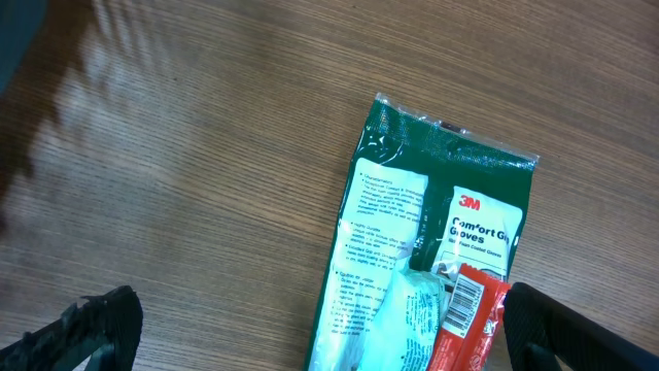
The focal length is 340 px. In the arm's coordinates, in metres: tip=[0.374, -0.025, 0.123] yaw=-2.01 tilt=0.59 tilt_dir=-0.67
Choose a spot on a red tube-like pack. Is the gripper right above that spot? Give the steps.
Red tube-like pack: pixel (475, 315)
Going straight down, the gripper lands at: (299, 258)
Gap right in the image ~ 0.095 m
Gap up in the image ~ -0.027 m
Image right, in the arm's axes = (cos(yaw), sin(yaw)) = (cos(-2.01), sin(-2.01)) = (-0.425, -0.905)
Image up, in the arm's axes = (-sin(yaw), cos(yaw)) = (0.905, -0.425)
Move = gap right * image right + gap up * image up = 0.095 * (-0.425, -0.905) + (-0.027) * (0.905, -0.425) = (-0.065, -0.075) m
Target = tip + move = (0.374, -0.025) + (-0.065, -0.075) = (0.309, -0.100) m
Length of the move = sqrt((-0.065)**2 + (-0.075)**2) = 0.099 m
Lined up (within 0.02 m)? 0.099 >= 0.02, so no
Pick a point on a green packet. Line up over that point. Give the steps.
Green packet: pixel (436, 202)
Going straight down, the gripper lands at: (299, 258)
Gap right in the image ~ 0.091 m
Gap up in the image ~ 0.038 m
Image right, in the arm's axes = (cos(yaw), sin(yaw)) = (cos(-2.01), sin(-2.01)) = (-0.425, -0.905)
Image up, in the arm's axes = (-sin(yaw), cos(yaw)) = (0.905, -0.425)
Move = gap right * image right + gap up * image up = 0.091 * (-0.425, -0.905) + 0.038 * (0.905, -0.425) = (-0.004, -0.099) m
Target = tip + move = (0.374, -0.025) + (-0.004, -0.099) = (0.370, -0.124) m
Length of the move = sqrt((-0.004)**2 + (-0.099)**2) = 0.099 m
Lined up already (within 0.02 m)? 0.099 >= 0.02, so no
